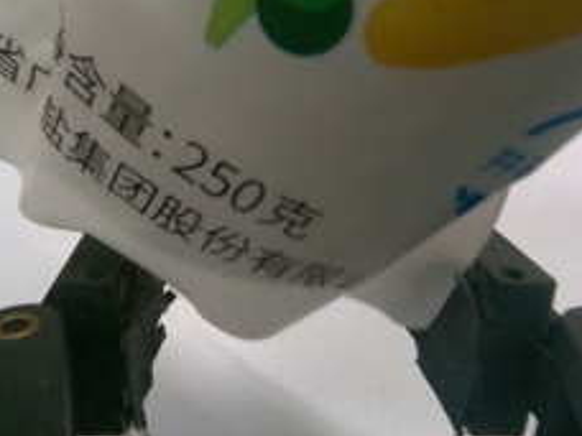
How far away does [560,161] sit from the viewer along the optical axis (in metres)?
0.222

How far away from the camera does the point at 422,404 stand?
143 mm

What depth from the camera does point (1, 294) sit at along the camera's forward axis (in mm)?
148

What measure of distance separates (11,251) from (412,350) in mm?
118

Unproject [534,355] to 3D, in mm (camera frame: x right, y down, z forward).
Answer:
(31, 18, 76)

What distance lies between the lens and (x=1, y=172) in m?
0.182

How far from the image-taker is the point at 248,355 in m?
0.146

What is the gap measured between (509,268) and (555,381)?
0.048 ft

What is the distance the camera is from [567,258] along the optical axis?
18.5 cm

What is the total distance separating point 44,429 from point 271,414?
0.091 meters

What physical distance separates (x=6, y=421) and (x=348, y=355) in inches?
4.26

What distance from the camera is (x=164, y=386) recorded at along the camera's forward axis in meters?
0.136

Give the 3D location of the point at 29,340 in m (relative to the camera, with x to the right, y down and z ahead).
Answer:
(-0.031, 0.014, 0.063)

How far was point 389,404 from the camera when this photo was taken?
14.2 cm

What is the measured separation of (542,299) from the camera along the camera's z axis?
0.246ft

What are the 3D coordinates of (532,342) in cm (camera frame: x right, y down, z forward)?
(3.1, 1.6, 7.6)
